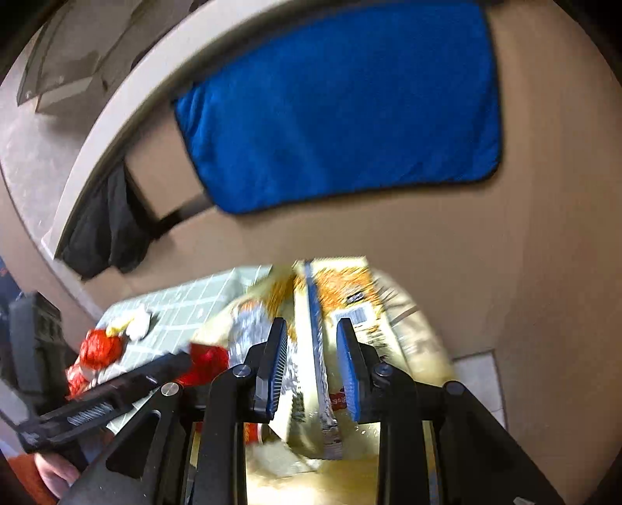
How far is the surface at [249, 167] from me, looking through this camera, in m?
Approximately 0.255 meters
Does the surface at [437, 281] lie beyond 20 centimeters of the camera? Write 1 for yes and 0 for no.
1
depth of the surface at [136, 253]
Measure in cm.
Approximately 39.2 centimeters
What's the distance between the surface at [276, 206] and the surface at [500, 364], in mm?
Approximately 664 millimeters
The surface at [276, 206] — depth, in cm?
Approximately 28.9 centimeters
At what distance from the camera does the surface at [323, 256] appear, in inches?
Approximately 13.0 inches
